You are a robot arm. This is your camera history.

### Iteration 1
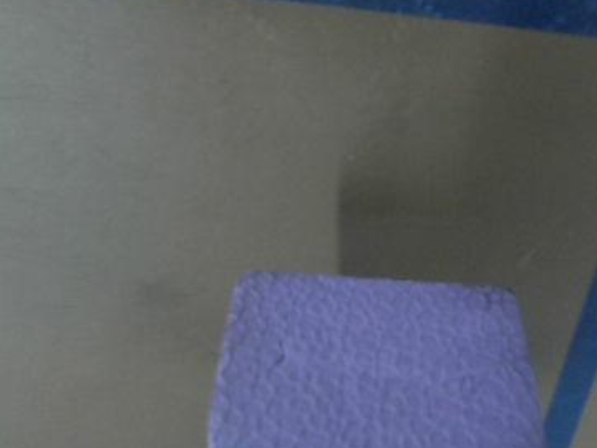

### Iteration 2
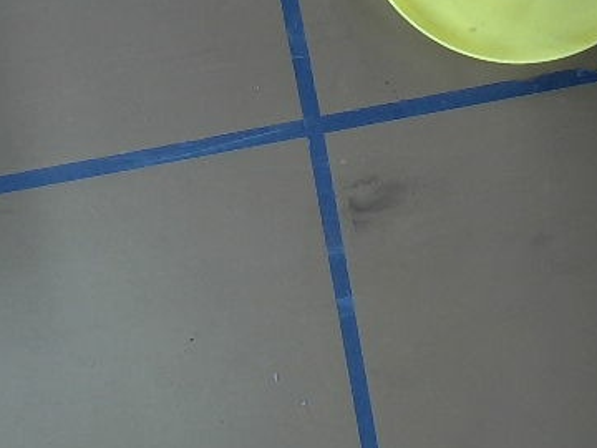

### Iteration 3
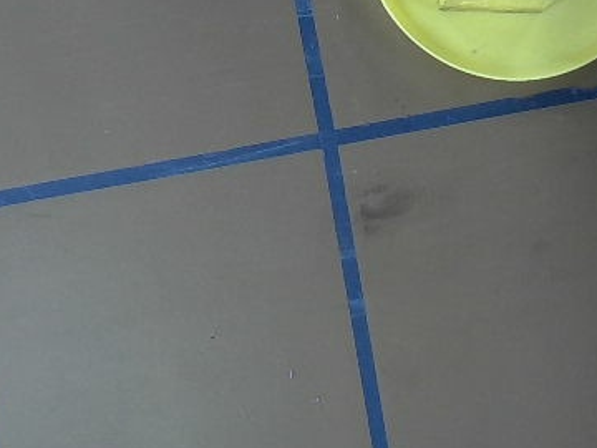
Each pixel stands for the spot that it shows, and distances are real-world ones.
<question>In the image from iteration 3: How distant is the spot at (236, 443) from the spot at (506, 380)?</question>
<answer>176 millimeters.</answer>
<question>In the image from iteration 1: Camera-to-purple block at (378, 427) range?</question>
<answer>127 millimeters.</answer>
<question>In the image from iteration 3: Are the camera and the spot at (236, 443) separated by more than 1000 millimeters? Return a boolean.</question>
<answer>False</answer>
